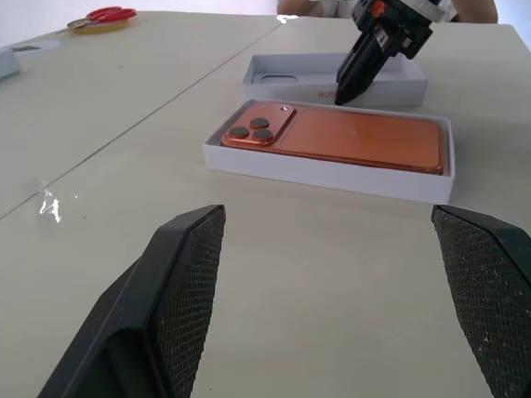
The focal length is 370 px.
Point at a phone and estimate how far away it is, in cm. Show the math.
Pixel: (372, 140)
Edge pixels: (235, 122), (443, 149)
Apparent span = sqrt((443 - 235)^2 + (149 - 122)^2) = 210 px
Actual span: about 15.8 cm
Depth = focal length * actual span / apparent span = 370 * 15.8 / 210 = 27.8 cm
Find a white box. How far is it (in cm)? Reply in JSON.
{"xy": [418, 187], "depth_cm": 23.6}
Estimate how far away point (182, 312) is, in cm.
6.9
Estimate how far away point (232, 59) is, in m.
0.502
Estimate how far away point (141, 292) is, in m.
0.063
